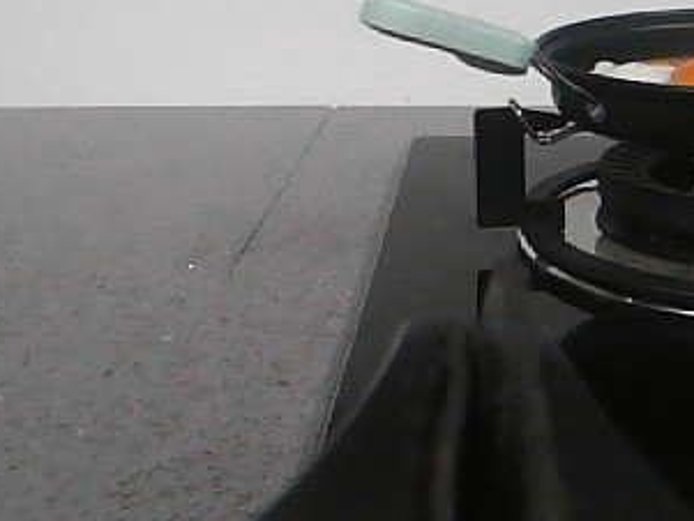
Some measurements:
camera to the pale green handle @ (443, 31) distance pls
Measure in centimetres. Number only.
36.8
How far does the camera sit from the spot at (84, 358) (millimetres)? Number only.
408
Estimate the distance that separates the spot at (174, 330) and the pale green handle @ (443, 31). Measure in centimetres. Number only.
14.9
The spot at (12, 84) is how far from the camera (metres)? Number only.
0.769
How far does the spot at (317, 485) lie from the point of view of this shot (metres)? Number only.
0.089
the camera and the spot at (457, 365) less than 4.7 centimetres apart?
nope
